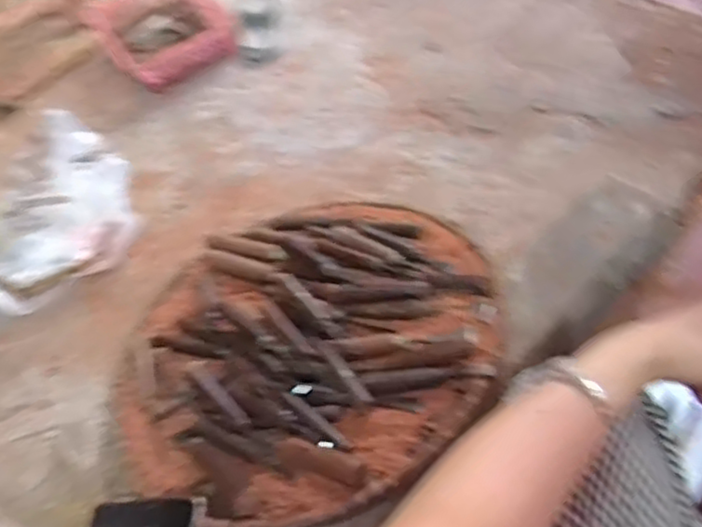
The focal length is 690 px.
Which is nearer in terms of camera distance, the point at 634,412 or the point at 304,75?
the point at 634,412

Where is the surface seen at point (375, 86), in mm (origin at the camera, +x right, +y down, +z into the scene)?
(52, -335, 1302)

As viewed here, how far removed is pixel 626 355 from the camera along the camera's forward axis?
0.43m

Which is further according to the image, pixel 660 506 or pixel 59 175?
pixel 59 175

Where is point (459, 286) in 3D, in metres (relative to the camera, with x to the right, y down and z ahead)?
(0.144, 0.029, 0.887)

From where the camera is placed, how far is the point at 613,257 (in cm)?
90.9

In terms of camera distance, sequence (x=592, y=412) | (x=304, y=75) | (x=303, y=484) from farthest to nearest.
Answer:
(x=304, y=75)
(x=303, y=484)
(x=592, y=412)

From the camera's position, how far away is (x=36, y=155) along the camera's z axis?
1.16 metres

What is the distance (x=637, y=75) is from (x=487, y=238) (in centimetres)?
56.8

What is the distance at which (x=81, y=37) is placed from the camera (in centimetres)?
157.0

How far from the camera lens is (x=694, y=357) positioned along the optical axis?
1.452ft

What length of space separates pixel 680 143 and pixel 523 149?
0.26 metres

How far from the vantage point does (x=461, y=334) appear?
827 mm

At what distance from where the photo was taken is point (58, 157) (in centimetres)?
117.1

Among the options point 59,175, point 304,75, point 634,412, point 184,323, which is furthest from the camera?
point 304,75

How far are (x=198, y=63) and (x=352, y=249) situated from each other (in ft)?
2.19

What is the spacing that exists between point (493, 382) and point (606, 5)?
1.04 m

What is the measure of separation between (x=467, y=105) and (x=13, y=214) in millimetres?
770

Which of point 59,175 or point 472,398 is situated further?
point 59,175

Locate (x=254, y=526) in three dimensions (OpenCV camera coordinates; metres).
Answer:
(-0.095, 0.271, 0.741)

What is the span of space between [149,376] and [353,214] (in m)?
0.36

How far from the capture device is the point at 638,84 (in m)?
1.28

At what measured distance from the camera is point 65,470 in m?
0.80
